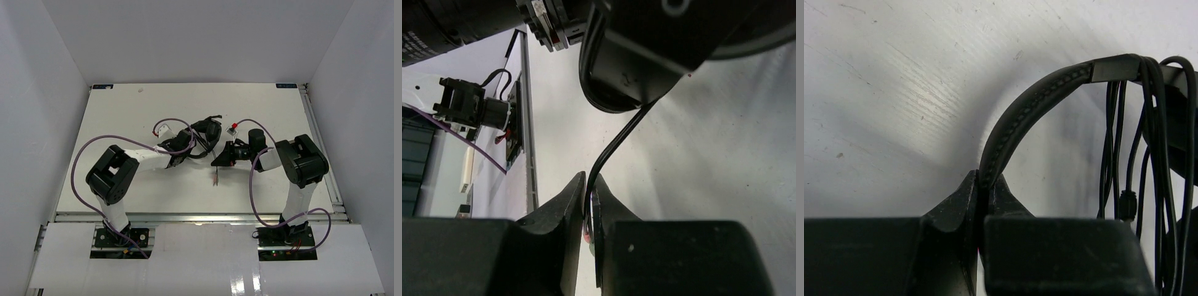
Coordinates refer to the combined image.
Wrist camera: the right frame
Tell me the distance between the camera and the padded headband at (1025, 111).
a) 108mm
b) 183mm
-> a) 108mm
How much distance separates the camera from point (1144, 232)?
a) 260mm
b) 125mm
-> a) 260mm
Say the depth of point (923, 187).
a) 404mm
b) 149mm
c) 90mm
d) 245mm
-> b) 149mm
Calculate the distance from the padded headband at (1025, 111) to point (1156, 49).
a) 187mm
b) 87mm
-> a) 187mm
Which is farther from the spot the photo was taken from, point (1108, 214) or point (937, 128)?
a) point (937, 128)
b) point (1108, 214)
-> b) point (1108, 214)
Camera-to-point (1101, 148) range?
a) 211mm
b) 624mm
c) 363mm
-> a) 211mm
What's the camera's distance to point (1156, 49)?
a) 138mm
b) 217mm
c) 87mm
d) 343mm
-> b) 217mm
What's the range from the camera to point (935, 161)?
a) 148mm
b) 97mm
-> a) 148mm
